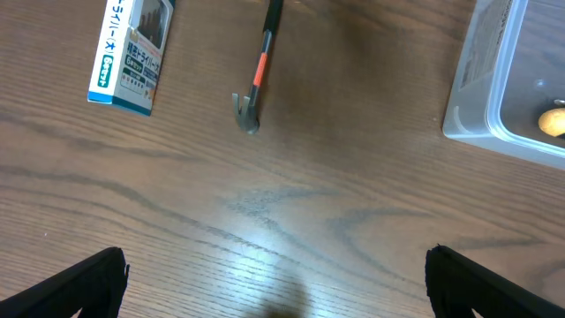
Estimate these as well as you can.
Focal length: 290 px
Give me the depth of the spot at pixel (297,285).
11.9 in.

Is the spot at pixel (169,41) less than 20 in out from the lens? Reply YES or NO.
YES.

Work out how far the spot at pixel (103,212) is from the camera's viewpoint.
12.3 in.

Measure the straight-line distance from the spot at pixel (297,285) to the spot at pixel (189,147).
7.4 in.

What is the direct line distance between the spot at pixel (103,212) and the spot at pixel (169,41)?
8.0 in.

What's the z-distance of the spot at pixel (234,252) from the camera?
12.1 in.

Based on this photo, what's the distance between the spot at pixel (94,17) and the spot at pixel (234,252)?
12.0 in.

